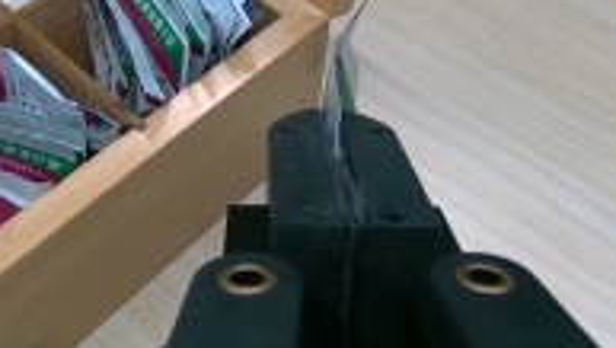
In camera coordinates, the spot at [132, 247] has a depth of 9.4in.
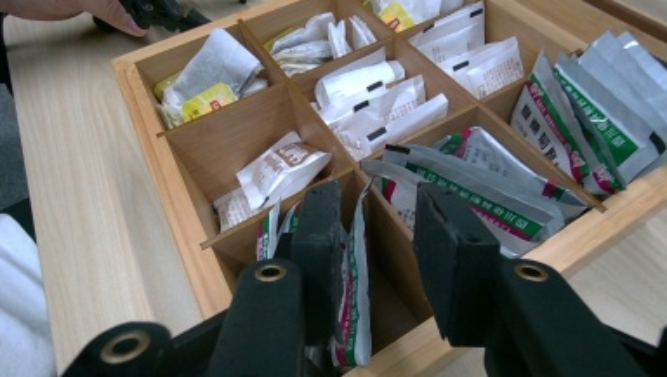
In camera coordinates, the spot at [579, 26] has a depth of 8.0in.
